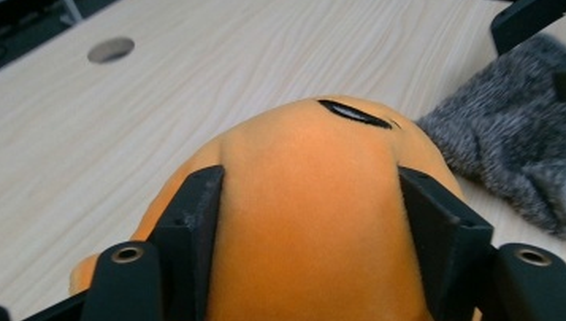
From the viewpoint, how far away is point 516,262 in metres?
0.063

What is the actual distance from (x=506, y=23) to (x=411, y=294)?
0.188 m

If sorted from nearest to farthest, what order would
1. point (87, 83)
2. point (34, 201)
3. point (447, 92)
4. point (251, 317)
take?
point (251, 317) < point (34, 201) < point (447, 92) < point (87, 83)

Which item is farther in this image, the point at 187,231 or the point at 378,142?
the point at 378,142

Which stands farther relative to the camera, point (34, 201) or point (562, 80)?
point (34, 201)

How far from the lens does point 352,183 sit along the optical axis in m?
0.089

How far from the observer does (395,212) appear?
3.49 inches

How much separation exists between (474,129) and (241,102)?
173 mm

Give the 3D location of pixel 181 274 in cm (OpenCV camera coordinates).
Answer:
(-2.1, 2.3, 7.0)

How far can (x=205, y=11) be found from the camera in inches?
15.68

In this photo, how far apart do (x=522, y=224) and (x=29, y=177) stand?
1.102ft

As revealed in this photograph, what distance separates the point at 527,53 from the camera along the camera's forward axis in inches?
9.81

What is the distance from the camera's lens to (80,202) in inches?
9.24

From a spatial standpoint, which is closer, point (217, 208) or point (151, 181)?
point (217, 208)

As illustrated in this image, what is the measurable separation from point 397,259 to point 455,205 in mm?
19

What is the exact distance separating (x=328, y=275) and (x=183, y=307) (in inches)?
1.30

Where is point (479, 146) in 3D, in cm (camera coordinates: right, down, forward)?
(11.5, -0.8, 20.2)

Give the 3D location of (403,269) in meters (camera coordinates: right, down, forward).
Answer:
(0.029, 0.026, 0.082)

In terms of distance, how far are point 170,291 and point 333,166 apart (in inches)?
1.97

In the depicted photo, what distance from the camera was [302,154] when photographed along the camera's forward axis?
9.4cm

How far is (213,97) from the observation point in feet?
0.973

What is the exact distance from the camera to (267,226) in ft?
0.279

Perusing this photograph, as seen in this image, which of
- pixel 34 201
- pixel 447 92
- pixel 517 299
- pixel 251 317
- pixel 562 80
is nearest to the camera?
pixel 517 299
